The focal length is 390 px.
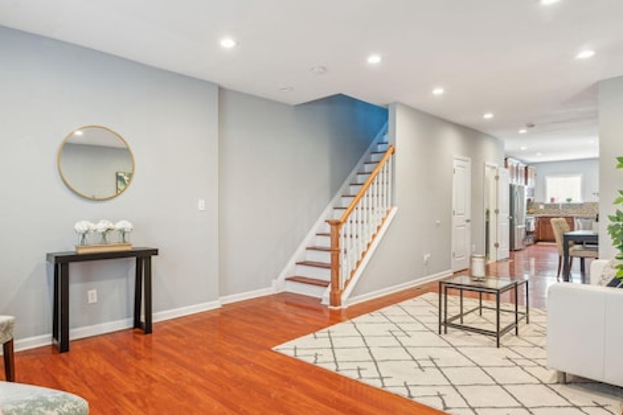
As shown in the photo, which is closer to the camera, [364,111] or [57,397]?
[57,397]

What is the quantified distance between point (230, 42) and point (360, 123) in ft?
12.8

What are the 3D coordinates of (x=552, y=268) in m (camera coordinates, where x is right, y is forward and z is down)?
(4.43, 7.74, 1.14)

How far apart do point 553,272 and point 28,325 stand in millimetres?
7830

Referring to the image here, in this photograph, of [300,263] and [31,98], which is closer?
[31,98]

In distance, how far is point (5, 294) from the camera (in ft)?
9.51

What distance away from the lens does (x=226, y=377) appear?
2.66 metres

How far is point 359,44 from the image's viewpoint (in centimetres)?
349

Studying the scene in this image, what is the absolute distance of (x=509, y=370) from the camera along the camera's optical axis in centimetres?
293

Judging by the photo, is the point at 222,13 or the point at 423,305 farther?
the point at 423,305

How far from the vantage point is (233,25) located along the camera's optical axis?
3.03m

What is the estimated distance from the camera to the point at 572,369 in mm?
2666

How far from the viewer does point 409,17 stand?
3.03 m

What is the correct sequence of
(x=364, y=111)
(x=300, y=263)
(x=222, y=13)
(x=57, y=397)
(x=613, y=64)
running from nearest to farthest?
(x=57, y=397) < (x=222, y=13) < (x=613, y=64) < (x=300, y=263) < (x=364, y=111)

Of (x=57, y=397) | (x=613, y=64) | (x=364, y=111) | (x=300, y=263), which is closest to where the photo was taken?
(x=57, y=397)

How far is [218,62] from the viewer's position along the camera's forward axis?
379cm

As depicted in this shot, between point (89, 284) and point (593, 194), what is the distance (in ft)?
47.1

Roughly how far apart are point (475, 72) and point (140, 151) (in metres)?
3.60

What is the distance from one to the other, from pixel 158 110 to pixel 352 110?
369 centimetres

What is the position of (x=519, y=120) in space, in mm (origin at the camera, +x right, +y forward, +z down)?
(3447, 6909, -1458)

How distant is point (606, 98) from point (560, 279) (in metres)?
2.90

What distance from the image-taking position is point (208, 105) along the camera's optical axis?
4.35 m

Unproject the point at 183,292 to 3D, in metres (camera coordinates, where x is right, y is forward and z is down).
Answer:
(-1.41, 4.13, 0.93)
